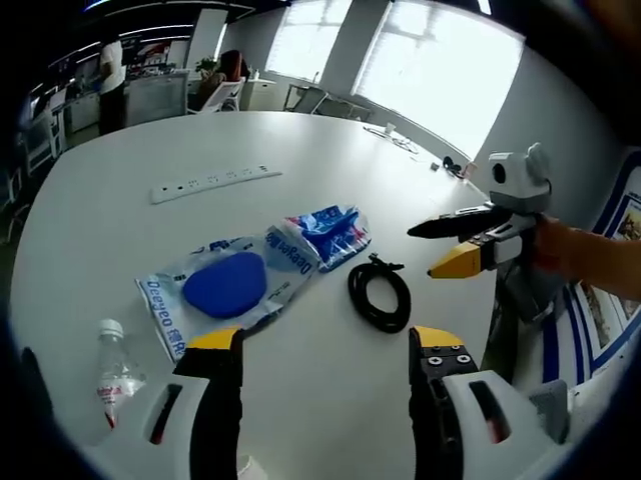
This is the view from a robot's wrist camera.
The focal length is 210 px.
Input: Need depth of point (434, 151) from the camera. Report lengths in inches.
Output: Point (434, 151) appears at a camera distance of 76 in.
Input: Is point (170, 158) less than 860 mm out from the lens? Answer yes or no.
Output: Yes
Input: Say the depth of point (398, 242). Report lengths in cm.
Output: From the lens, point (398, 242) is about 41 cm away.
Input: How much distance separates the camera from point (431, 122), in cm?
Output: The z-distance from the camera to point (431, 122) is 186 cm.
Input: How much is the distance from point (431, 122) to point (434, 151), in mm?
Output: Measured point to point, point (431, 122) and point (434, 151) are 344 mm apart.
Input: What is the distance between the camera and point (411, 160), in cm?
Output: The depth of point (411, 160) is 101 cm.
